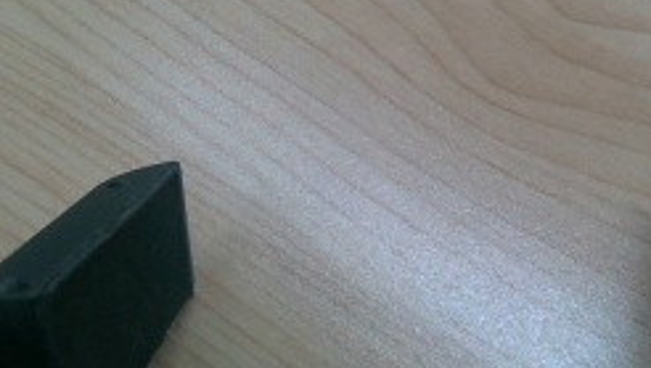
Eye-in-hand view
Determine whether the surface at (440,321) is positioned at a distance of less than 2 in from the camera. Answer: No
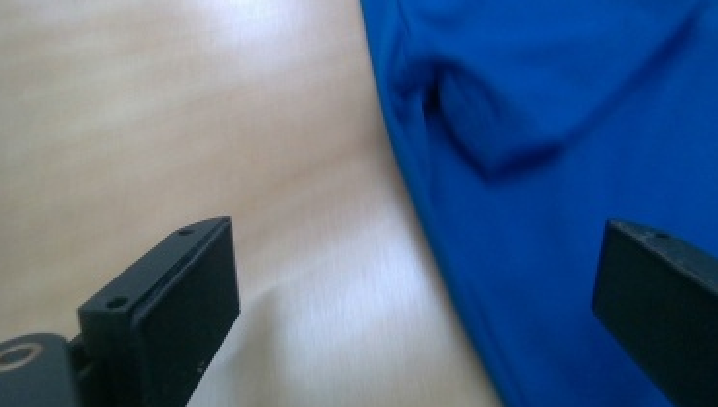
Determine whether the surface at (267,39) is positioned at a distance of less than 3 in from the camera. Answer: No
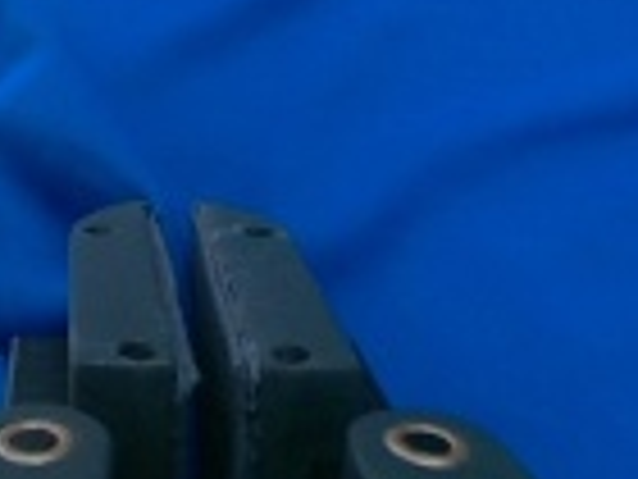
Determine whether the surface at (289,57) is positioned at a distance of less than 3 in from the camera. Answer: No
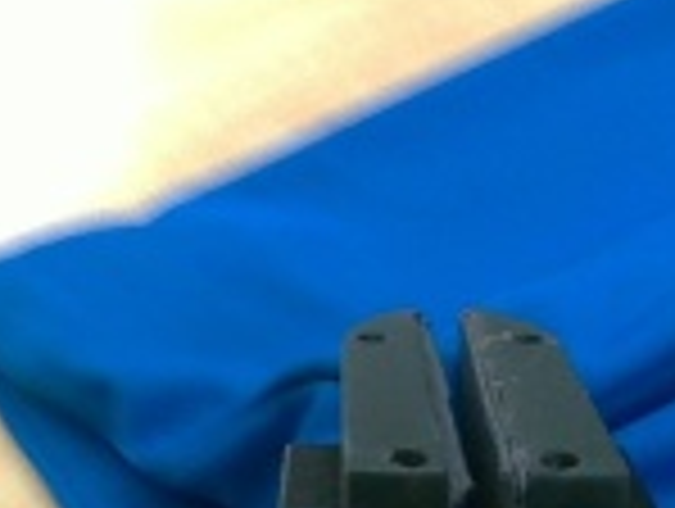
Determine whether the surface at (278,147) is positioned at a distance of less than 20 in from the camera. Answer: Yes
